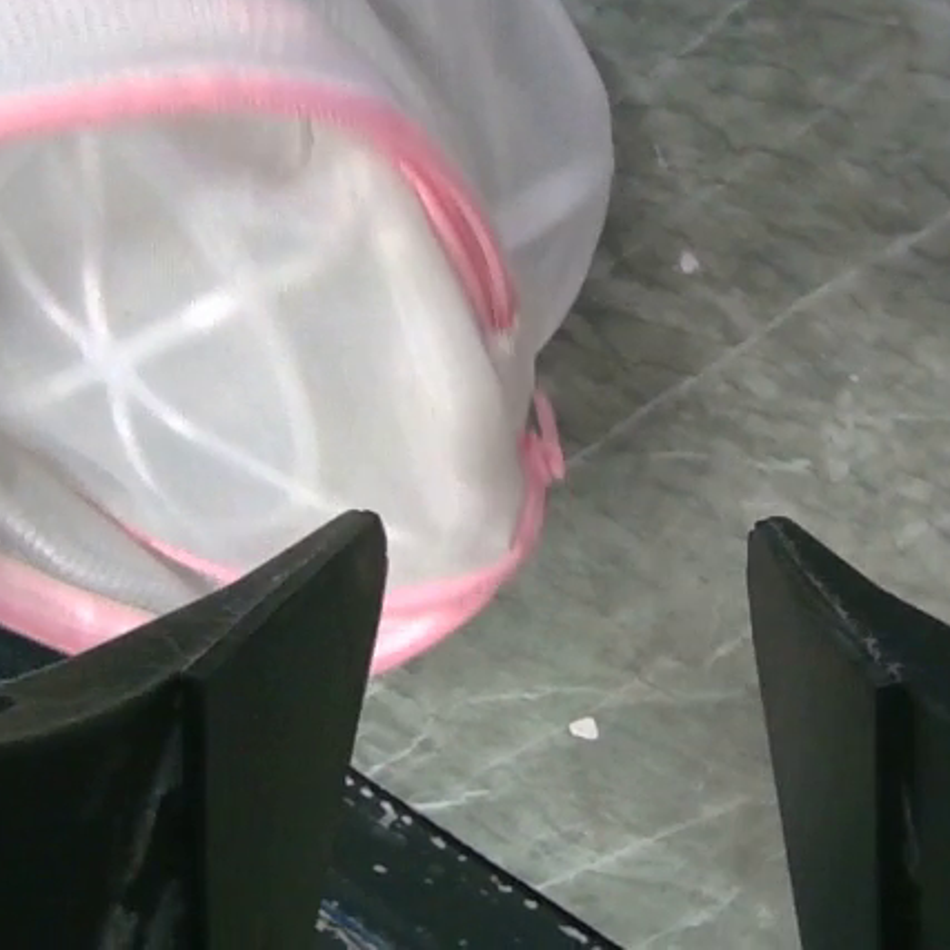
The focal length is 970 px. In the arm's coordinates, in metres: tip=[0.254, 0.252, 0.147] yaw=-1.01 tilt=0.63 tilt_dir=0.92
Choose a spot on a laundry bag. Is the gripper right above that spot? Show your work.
Laundry bag: at (125, 259)
Going straight down, the gripper lands at: (705, 347)
Offset right in the picture ≈ -0.083 m
Offset up in the picture ≈ 0.038 m
Picture right, in the arm's axes = (cos(yaw), sin(yaw)) = (cos(-1.01), sin(-1.01)) = (0.532, -0.847)
Picture up, in the arm's axes = (-sin(yaw), cos(yaw)) = (0.847, 0.532)
Move = offset right × picture right + offset up × picture up = -0.083 × (0.532, -0.847) + 0.038 × (0.847, 0.532) = (-0.012, 0.091) m
Target = tip + move = (0.254, 0.252) + (-0.012, 0.091) = (0.242, 0.343) m
Distance to move = √((-0.012)² + 0.091²) = 0.092 m
Lined up (within 0.02 m)? 0.092 ≥ 0.02, so no
